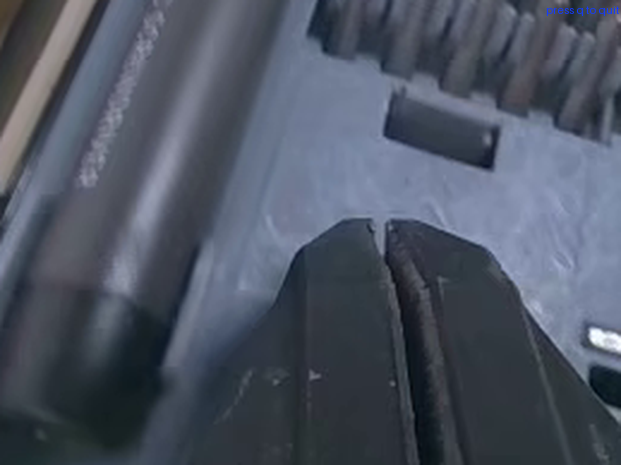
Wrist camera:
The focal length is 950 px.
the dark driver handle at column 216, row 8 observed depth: 11 centimetres.
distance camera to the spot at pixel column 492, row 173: 11 centimetres.
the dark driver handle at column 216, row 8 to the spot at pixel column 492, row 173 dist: 4 centimetres.
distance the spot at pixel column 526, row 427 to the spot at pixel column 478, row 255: 3 centimetres.
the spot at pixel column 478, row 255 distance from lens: 9 centimetres.
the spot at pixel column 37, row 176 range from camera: 10 centimetres.
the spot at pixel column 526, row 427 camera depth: 6 centimetres.
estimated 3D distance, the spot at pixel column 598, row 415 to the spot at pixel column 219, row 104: 6 centimetres.
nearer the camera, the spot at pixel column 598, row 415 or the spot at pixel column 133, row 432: The spot at pixel column 598, row 415.
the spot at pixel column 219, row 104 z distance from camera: 11 centimetres.
